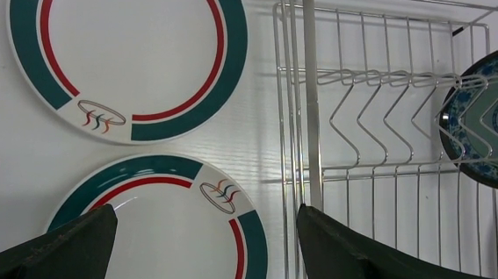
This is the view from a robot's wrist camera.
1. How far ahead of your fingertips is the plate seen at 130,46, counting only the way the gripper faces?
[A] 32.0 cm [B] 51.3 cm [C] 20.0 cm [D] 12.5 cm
C
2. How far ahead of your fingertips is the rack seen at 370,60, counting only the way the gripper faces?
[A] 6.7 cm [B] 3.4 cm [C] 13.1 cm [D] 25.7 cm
D
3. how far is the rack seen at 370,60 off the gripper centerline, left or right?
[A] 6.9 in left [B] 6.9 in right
B
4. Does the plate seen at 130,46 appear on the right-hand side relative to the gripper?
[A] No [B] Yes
A
